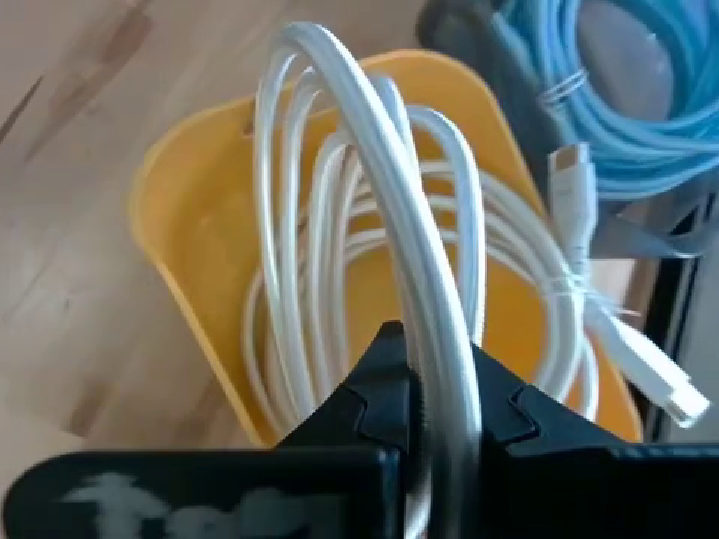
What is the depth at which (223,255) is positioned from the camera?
0.720 ft

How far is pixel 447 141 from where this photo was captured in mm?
145

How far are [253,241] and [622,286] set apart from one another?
24.1cm

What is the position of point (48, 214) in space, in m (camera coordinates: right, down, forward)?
(-0.127, -0.022, 0.204)

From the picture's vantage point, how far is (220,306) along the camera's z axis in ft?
0.71

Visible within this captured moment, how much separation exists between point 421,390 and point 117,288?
0.18 m

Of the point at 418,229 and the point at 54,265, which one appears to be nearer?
the point at 418,229

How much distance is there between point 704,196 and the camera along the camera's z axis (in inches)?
10.31

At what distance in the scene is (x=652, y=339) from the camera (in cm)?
30.9

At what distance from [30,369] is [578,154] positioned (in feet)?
0.74

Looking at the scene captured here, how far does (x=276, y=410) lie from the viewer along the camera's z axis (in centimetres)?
21.2

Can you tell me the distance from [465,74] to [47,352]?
0.20m

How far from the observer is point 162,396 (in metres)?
0.21

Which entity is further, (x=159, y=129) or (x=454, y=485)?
(x=159, y=129)

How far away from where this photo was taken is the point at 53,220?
0.672 ft

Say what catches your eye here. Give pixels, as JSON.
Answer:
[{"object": "white USB cable", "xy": [406, 270]}]

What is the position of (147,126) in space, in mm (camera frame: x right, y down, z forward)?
(-95, -64, 222)

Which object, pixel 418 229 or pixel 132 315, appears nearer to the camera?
pixel 418 229
